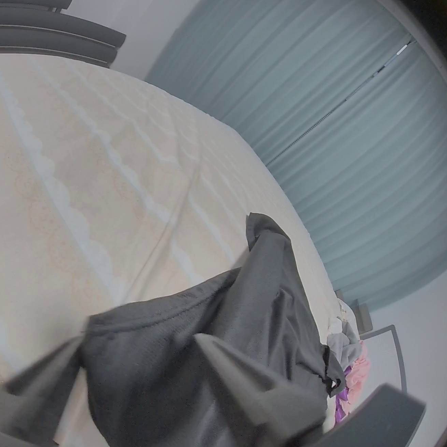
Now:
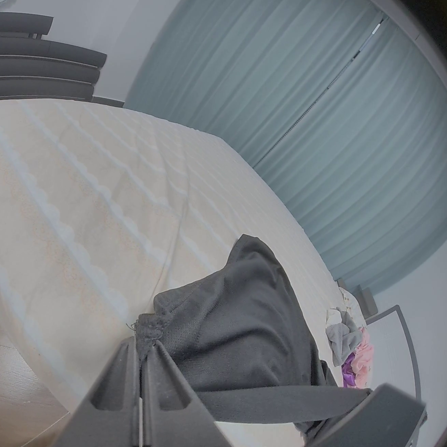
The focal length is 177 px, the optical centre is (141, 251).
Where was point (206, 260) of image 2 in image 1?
[217, 233]
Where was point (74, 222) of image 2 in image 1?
[58, 157]
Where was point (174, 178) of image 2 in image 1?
[186, 145]
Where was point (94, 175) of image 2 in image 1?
[94, 120]
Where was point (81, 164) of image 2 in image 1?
[80, 108]
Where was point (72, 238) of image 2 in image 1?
[51, 174]
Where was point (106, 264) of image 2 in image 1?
[91, 210]
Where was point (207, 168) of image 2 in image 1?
[221, 149]
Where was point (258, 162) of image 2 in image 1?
[270, 161]
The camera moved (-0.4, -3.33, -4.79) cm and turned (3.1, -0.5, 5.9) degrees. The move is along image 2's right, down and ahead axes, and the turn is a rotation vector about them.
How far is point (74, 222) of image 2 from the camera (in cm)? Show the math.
Match in image 1: (58, 157)
Lens distortion: too large to triangulate
Depth ≈ 18.4 cm
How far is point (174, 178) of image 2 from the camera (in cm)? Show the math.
Match in image 1: (186, 145)
Lens distortion: too large to triangulate
Depth ≈ 33.8 cm
